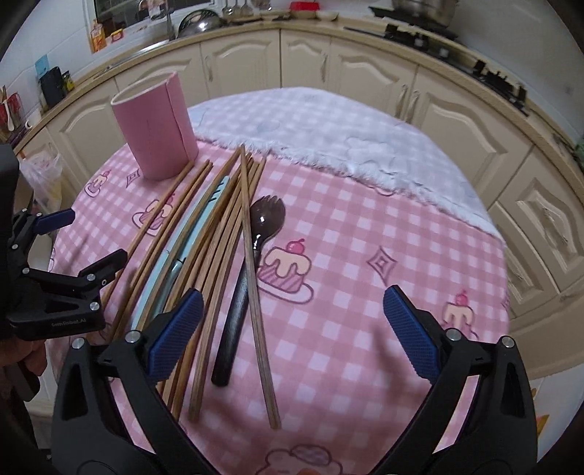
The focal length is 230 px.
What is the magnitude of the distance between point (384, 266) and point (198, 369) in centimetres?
16.1

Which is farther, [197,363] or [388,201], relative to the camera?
[388,201]

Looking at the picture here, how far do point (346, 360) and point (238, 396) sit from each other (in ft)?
0.251

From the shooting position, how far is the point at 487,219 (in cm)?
19.4

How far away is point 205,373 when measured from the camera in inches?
4.79

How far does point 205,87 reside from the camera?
91.8 cm

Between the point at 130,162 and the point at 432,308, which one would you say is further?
the point at 130,162

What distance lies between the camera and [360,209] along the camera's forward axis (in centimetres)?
20.3

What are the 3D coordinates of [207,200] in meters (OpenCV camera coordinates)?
(-0.082, -0.023, 0.202)

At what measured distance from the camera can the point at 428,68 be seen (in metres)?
0.447

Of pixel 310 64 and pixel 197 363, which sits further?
pixel 310 64

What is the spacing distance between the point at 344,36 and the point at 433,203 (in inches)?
31.28

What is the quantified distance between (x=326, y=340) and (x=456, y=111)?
0.668 meters

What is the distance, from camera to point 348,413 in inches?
4.18

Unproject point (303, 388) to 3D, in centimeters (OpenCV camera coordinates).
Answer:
(0.6, 10.6, 11.8)

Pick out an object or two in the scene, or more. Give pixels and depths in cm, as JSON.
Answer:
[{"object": "single chopstick", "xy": [252, 267], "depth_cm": 16.9}, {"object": "pink checked cloth", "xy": [365, 256], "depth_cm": 17.6}, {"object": "light blue utensil", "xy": [190, 238], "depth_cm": 18.0}, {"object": "pale fuzzy cloth", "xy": [329, 128], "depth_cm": 27.9}]

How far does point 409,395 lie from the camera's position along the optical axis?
0.356 feet

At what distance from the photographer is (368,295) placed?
15.6 cm
